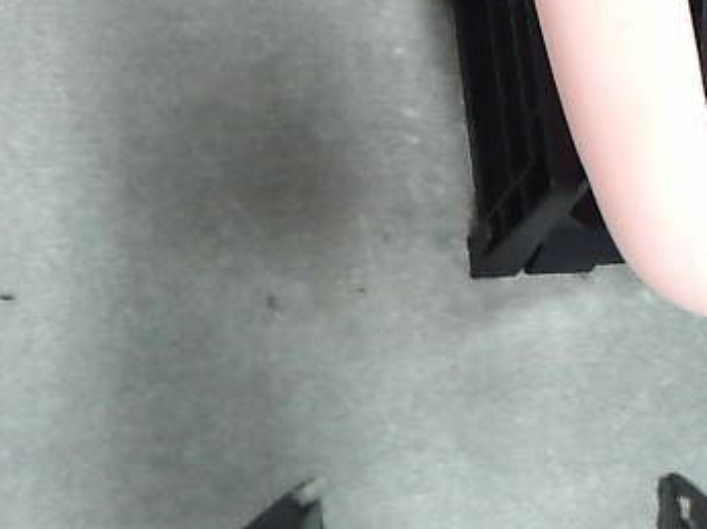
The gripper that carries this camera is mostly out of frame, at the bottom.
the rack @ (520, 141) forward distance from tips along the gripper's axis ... 0.16 meters
